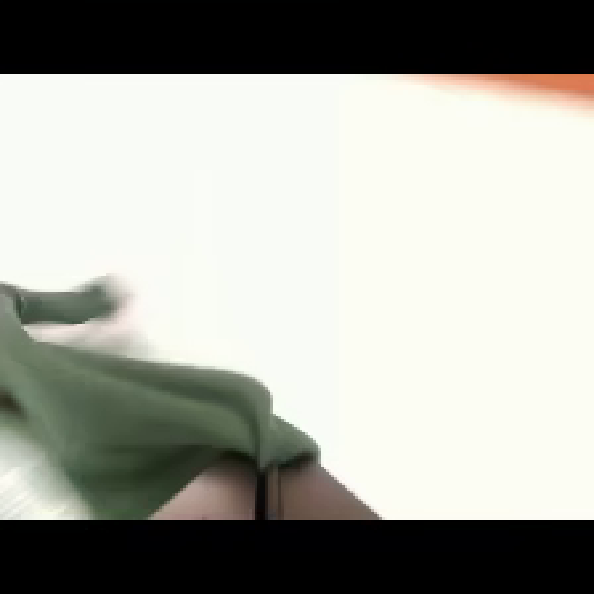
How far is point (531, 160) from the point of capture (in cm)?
57.9

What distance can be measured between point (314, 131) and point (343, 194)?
0.259 ft

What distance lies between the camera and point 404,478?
53.0 centimetres

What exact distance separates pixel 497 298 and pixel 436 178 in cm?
13.2

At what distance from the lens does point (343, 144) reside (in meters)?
0.617

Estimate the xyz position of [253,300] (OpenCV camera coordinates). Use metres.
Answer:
(-0.005, -0.029, 0.599)

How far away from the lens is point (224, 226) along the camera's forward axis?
0.631 meters

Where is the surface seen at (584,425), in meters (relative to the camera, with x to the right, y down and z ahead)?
(0.273, 0.080, 0.509)

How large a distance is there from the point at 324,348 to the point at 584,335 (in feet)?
0.740

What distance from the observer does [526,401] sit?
1.717 feet

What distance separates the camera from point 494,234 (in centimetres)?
56.7

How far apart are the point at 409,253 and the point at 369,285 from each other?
0.048 metres

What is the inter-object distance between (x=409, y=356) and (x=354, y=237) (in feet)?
0.427

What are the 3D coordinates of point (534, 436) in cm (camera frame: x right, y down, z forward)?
(23.3, 9.0, 51.4)

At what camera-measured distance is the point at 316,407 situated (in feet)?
1.842

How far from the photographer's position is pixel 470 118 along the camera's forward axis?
0.596m

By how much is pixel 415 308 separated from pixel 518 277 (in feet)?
0.315

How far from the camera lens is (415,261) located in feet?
1.893
